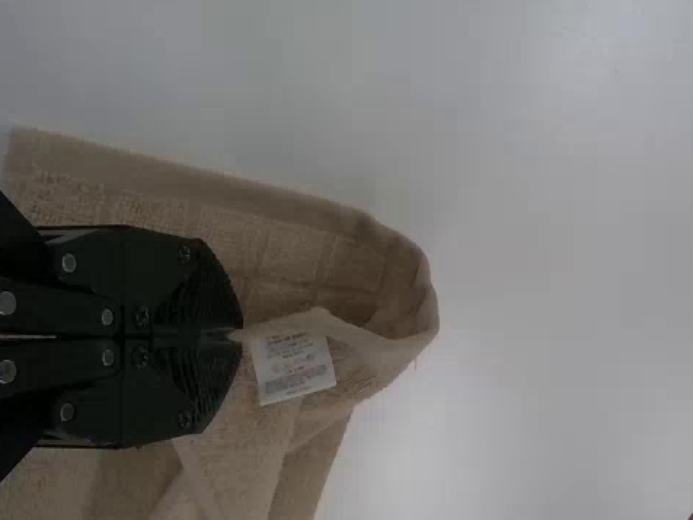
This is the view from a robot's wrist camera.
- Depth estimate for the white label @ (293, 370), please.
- 26.7 centimetres
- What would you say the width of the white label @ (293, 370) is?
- 3.4 centimetres
